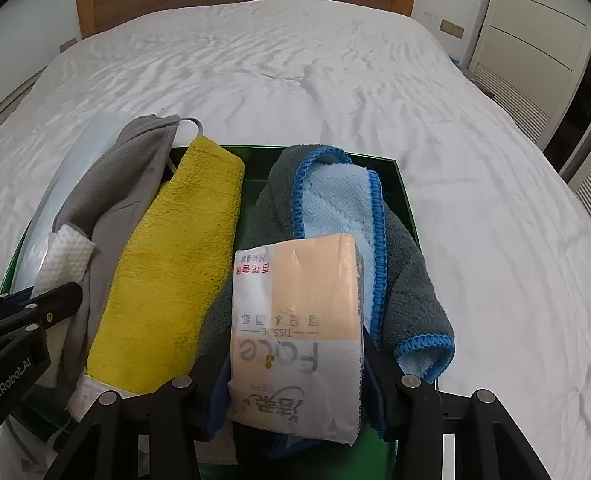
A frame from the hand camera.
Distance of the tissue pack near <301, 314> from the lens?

around 0.082m

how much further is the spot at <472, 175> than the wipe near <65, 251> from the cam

around 0.079m

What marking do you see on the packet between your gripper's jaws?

Printed lettering, seen upside down

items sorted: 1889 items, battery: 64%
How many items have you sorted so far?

I have sorted 1889 items so far.

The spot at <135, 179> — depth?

around 0.158m

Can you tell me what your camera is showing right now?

My gripper is around a tissue pack above a green container of folded cloths, which sits on a white sheet.

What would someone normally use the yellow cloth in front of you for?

It is normally used for wiping or drying things.

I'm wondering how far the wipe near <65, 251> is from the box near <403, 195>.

around 0.213m

